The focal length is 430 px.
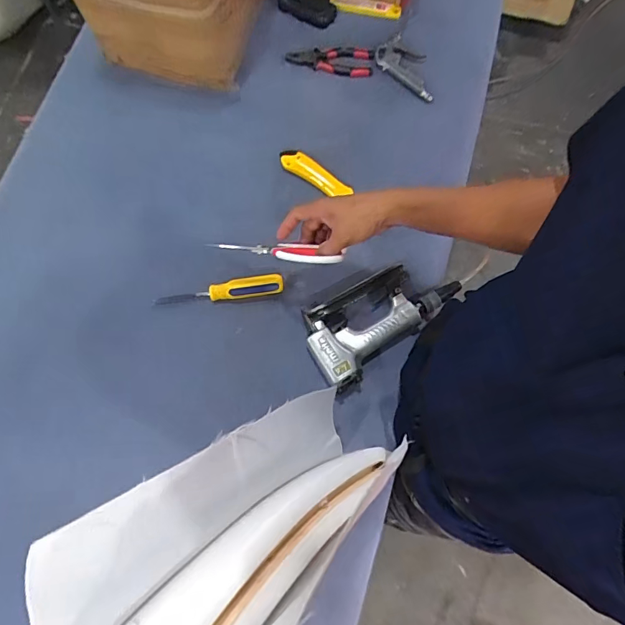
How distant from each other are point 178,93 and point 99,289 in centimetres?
35.4

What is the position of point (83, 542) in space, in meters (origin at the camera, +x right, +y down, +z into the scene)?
(-0.132, 0.133, 0.251)

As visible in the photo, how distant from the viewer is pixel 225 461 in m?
0.355

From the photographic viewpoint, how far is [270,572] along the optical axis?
31.9 centimetres

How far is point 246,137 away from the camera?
2.443 feet

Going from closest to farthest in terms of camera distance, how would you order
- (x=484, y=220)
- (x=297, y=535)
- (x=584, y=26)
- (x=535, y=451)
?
(x=535, y=451)
(x=297, y=535)
(x=484, y=220)
(x=584, y=26)

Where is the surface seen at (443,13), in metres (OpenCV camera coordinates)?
(0.237, -0.540, 0.785)

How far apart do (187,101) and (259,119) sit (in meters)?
0.122

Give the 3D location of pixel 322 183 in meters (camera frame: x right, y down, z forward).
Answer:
(0.017, -0.217, 0.728)

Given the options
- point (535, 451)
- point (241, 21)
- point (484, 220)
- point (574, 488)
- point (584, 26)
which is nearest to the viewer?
point (574, 488)

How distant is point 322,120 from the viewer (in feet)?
2.530

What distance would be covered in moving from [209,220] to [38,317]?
33.1 cm

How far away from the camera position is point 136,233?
2.421 ft

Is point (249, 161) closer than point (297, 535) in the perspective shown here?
No

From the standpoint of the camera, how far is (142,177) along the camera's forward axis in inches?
28.57

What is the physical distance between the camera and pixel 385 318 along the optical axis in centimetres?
67.0

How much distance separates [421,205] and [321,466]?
32.0 cm

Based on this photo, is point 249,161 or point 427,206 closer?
point 427,206

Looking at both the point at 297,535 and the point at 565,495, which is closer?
the point at 565,495

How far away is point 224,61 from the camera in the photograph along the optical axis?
75.3 cm

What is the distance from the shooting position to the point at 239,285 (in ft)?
2.189

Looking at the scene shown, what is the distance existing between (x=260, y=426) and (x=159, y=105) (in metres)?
0.576

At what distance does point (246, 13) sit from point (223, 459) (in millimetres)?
696
